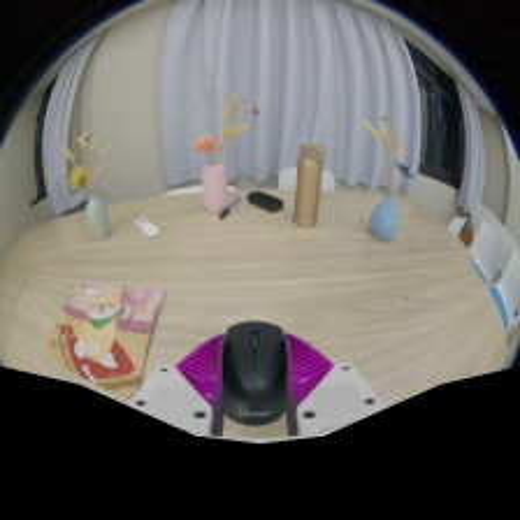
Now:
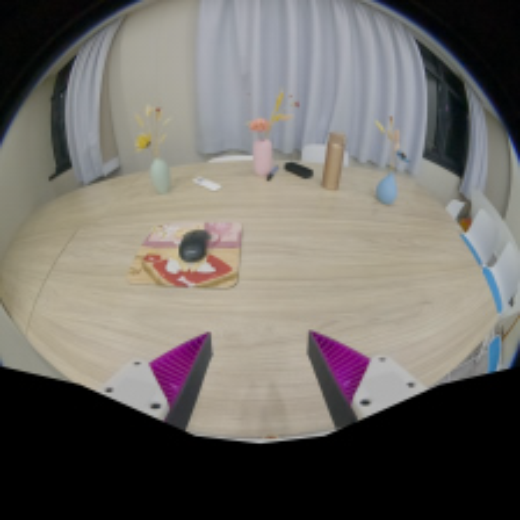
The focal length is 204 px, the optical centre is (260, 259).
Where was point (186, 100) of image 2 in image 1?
[150, 124]
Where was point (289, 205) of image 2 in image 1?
[239, 256]
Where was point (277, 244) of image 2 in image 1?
[204, 331]
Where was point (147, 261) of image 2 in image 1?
[63, 333]
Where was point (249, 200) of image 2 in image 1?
[187, 251]
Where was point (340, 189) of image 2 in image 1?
[318, 224]
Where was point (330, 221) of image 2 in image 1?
[299, 281]
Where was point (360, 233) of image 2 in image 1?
[346, 297]
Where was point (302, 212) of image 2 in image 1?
[257, 268]
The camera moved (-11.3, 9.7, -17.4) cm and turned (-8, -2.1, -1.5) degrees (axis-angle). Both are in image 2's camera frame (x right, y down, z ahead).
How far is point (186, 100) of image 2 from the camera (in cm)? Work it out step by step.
Same point in image 1: (150, 124)
Lens distortion: too large to triangulate
Estimated depth ≈ 91.6 cm
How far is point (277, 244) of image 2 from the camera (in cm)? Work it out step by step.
Same point in image 1: (204, 331)
Lens distortion: too large to triangulate
Estimated depth ≈ 46.5 cm
